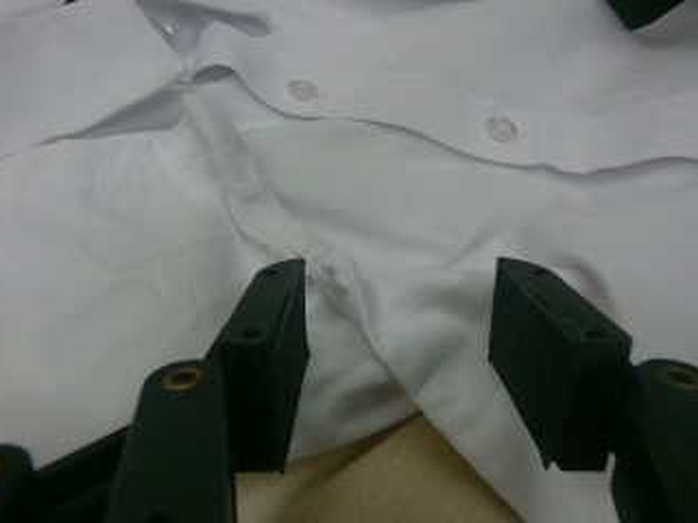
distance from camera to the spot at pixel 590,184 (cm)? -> 14.4
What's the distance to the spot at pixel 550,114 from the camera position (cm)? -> 16.1
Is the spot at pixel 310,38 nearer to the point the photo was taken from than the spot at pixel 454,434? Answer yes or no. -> no
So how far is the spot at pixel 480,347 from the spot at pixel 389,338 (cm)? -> 2.0
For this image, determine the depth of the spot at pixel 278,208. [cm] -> 12.5
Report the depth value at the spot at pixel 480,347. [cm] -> 10.0
